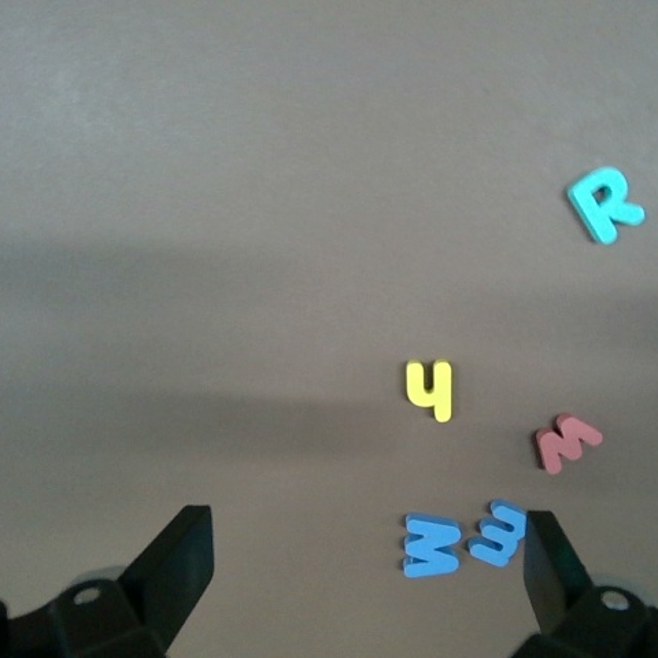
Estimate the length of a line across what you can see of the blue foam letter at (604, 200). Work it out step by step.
True size ~ 2.8 cm
Edge pixels: (588, 174), (617, 221)
Apparent size = sqrt((617 - 588)**2 + (221 - 174)**2) = 55 px
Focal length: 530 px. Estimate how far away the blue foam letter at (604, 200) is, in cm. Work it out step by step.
Depth = focal length * true size / apparent size = 530 * 2.8 / 55 = 27.0 cm
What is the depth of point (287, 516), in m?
0.305
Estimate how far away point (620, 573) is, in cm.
32.2
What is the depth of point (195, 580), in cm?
13.8
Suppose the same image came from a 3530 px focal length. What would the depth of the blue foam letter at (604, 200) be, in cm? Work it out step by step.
Depth = focal length * true size / apparent size = 3530 * 2.8 / 55 = 179.7 cm
